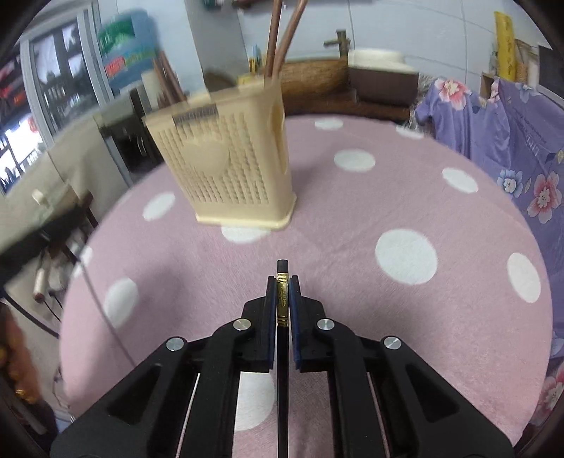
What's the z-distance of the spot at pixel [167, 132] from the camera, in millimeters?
roughly 179 mm

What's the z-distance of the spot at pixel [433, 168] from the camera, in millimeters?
roughly 281 mm

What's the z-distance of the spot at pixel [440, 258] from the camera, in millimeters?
roughly 176 mm

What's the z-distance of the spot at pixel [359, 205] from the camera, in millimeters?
roughly 250 mm

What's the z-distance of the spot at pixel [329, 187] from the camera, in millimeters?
roughly 284 mm

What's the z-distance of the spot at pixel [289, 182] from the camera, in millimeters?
roughly 244 mm

